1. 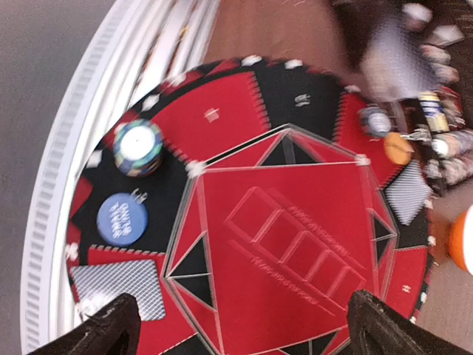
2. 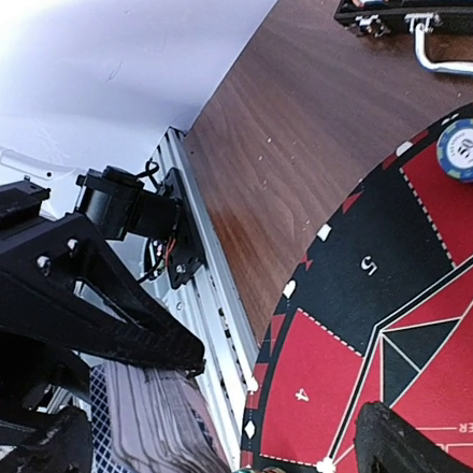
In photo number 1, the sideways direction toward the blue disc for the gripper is left.
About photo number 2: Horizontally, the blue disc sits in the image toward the right.
